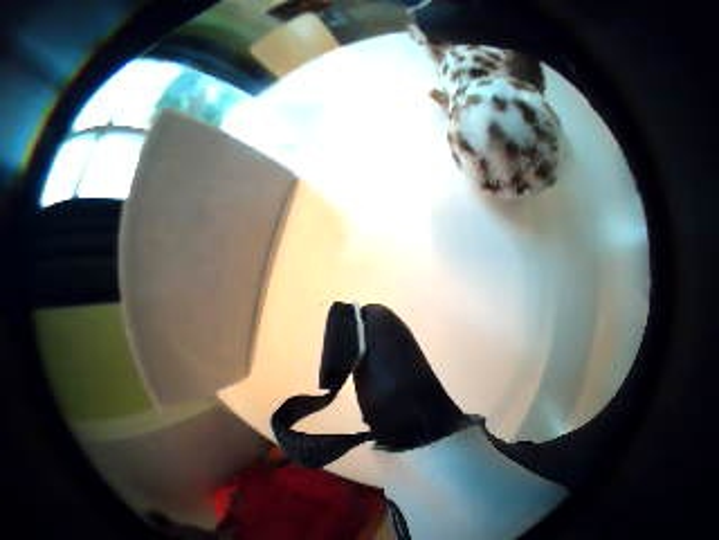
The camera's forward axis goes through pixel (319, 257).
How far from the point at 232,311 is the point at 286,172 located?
17.5cm

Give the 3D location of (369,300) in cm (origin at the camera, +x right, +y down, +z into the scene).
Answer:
(4.7, 3.9, 15.6)

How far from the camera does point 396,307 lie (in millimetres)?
143

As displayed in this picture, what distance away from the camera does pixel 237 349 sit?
0.690ft

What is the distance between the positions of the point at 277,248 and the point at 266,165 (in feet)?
0.323

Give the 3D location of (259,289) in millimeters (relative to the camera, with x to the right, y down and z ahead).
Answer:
(-76, 39, 212)

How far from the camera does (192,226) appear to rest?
127mm

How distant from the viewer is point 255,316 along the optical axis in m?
0.219

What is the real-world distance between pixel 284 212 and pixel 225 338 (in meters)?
0.174

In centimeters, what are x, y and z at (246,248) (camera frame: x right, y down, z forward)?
(-7.9, -1.1, 17.9)

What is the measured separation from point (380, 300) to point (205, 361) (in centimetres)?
21.8

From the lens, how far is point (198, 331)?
0.158m

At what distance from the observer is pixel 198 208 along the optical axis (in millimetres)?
127

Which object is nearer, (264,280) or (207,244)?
(207,244)

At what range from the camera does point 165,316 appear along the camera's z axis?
4.91 inches

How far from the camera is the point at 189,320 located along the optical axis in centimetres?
14.7

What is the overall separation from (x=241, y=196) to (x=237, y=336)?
0.569 ft

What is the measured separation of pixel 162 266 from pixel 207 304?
63mm

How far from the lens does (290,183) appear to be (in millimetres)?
196
